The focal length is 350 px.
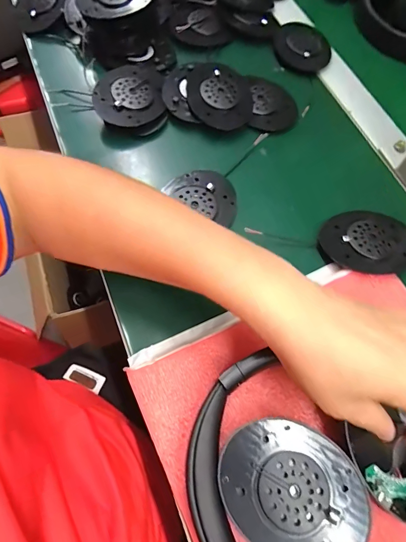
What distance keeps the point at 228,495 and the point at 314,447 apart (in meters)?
0.06

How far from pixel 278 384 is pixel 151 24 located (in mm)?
387

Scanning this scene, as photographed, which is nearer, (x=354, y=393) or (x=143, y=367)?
(x=354, y=393)

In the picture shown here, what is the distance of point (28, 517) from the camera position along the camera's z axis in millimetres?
214

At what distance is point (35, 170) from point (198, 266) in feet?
0.39

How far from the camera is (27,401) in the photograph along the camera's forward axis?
0.821ft

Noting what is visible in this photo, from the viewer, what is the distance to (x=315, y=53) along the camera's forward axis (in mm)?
406

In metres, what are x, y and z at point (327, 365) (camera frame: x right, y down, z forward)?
(0.066, 0.050, 0.187)

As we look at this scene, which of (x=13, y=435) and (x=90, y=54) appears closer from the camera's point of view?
(x=13, y=435)

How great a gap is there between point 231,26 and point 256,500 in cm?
47.7

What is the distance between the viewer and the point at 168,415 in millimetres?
246

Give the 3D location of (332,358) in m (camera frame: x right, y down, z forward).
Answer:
(0.069, 0.046, 0.186)

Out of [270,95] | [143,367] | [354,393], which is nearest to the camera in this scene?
[354,393]

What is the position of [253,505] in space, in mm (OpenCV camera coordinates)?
(30, 137, 206)

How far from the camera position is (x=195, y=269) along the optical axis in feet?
0.65

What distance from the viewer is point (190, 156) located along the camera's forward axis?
35.2cm

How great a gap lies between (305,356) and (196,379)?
0.10m

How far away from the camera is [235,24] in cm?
42.1

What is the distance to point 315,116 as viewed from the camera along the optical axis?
376 mm

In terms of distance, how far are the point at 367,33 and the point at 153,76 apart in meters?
0.34

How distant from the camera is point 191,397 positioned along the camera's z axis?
0.25 metres

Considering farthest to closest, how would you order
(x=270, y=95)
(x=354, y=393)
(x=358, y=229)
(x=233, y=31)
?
1. (x=233, y=31)
2. (x=270, y=95)
3. (x=358, y=229)
4. (x=354, y=393)

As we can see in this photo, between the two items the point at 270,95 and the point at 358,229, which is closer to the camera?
the point at 358,229
